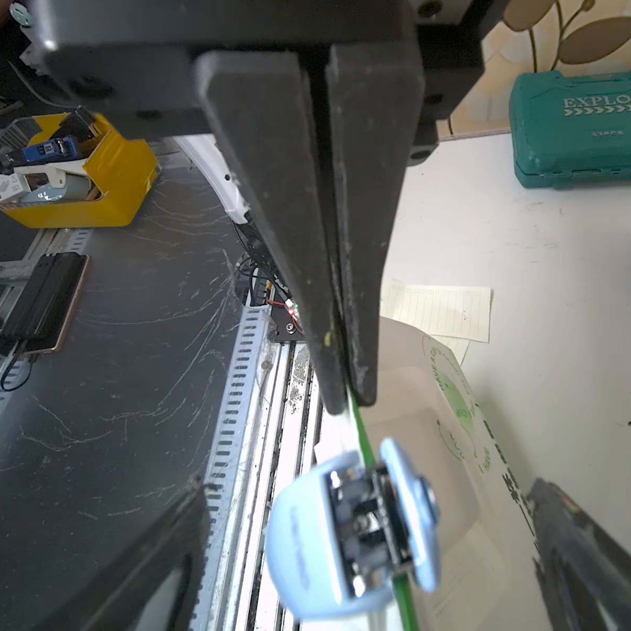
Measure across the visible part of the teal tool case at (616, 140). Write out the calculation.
Physical span ≈ 15.6 cm
Edges: (610, 74), (620, 179)
Apparent span = √((620 - 610)² + (179 - 74)²) = 105 px
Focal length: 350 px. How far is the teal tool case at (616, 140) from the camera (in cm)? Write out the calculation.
Distance = focal length × physical span / apparent span = 350 × 15.6 / 105 = 52.0 cm
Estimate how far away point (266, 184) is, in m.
0.084
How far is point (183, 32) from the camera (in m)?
0.070
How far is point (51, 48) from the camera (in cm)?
6.5
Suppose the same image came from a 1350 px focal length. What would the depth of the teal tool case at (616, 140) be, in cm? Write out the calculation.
Distance = focal length × physical span / apparent span = 1350 × 15.6 / 105 = 200.6 cm
